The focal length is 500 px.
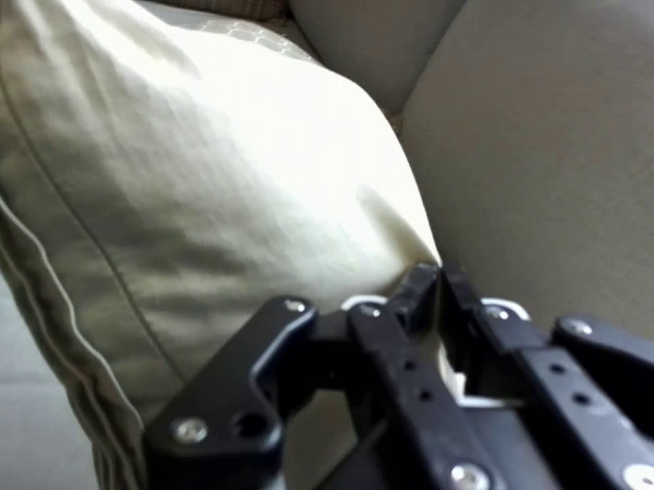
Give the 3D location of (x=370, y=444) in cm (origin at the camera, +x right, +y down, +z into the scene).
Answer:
(0.8, 3.4, 8.6)

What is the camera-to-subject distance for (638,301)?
426 mm

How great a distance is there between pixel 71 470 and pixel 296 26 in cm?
121.0

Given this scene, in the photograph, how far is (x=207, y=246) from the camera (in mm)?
139

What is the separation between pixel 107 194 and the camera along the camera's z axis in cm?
13.4

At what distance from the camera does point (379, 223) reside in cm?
15.6

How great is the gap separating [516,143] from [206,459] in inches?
21.82

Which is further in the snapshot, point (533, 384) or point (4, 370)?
point (4, 370)

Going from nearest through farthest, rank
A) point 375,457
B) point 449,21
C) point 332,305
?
point 375,457 → point 332,305 → point 449,21

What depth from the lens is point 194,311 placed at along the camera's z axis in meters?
0.14

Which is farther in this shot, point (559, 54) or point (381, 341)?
point (559, 54)

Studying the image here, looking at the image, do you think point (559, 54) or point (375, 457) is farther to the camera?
point (559, 54)

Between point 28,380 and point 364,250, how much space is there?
46.2 centimetres

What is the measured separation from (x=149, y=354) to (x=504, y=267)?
49.6cm

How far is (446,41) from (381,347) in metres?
0.73

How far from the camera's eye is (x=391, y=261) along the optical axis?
0.505ft

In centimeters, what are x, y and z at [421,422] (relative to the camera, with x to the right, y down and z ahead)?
(1.5, 2.9, 8.0)

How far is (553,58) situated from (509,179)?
135 mm

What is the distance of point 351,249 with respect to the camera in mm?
150

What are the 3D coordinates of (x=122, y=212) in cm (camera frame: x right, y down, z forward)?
(-5.5, -0.9, 13.5)

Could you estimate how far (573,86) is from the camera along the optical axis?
20.08 inches

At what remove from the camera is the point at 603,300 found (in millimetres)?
454

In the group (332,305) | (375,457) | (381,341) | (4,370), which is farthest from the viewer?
(4,370)
